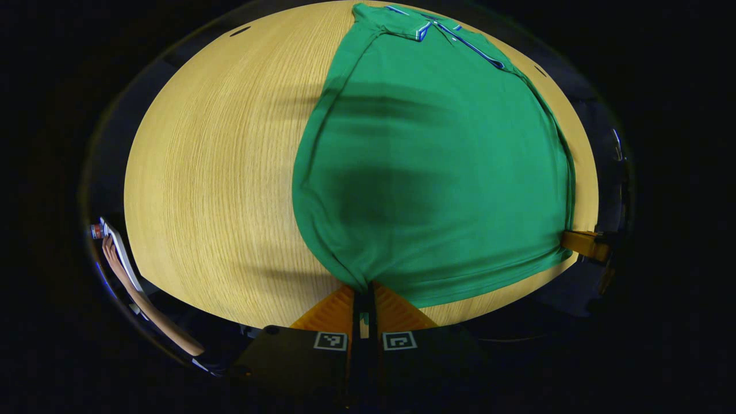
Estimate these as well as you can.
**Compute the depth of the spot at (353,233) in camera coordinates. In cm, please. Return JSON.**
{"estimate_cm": 14.0}

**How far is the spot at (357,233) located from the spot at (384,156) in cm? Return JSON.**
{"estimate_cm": 7.1}

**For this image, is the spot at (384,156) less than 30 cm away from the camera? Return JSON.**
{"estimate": true}

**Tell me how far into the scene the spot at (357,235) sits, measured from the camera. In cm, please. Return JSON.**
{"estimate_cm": 14.0}

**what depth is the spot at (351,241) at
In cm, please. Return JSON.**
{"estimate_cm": 14.0}

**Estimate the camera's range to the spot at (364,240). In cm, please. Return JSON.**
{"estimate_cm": 14.1}

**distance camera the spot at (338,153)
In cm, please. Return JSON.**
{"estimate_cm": 13.3}

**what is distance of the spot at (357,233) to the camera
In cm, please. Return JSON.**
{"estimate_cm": 14.0}

